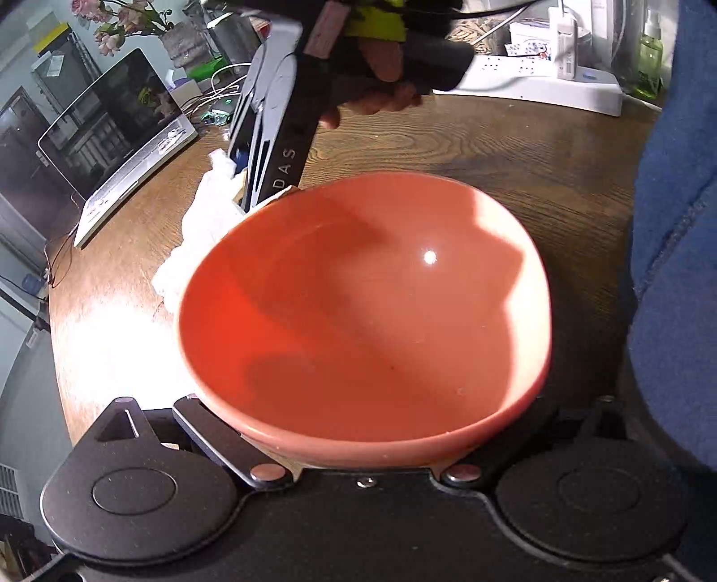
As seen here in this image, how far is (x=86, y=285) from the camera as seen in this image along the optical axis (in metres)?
0.355

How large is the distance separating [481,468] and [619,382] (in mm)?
130

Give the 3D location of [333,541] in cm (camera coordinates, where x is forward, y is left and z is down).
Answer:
(4.4, 0.5, 4.1)

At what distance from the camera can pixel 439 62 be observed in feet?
0.459

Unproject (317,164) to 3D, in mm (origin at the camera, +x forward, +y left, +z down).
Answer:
(302, 46, -125)

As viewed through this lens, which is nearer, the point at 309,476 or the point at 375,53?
the point at 309,476

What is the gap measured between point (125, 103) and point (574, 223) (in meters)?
0.808

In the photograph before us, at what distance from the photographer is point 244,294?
0.139m

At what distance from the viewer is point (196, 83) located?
687 mm

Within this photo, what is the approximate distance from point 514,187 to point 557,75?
0.157 metres

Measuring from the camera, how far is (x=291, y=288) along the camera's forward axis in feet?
0.502

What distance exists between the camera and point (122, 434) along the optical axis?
0.072 meters

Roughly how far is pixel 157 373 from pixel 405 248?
0.217 m

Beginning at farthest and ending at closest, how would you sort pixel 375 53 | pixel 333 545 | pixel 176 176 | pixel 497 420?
1. pixel 176 176
2. pixel 375 53
3. pixel 497 420
4. pixel 333 545

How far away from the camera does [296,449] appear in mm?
71

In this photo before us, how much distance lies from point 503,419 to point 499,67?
1.165 feet

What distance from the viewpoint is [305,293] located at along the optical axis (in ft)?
0.508

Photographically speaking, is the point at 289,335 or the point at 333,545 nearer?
the point at 333,545

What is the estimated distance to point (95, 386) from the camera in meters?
0.243

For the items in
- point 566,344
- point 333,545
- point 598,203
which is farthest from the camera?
point 598,203

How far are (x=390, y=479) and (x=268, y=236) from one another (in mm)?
121

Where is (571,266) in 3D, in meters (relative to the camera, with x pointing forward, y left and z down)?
(0.175, -0.126, -0.017)

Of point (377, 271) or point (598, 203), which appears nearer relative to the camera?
point (377, 271)
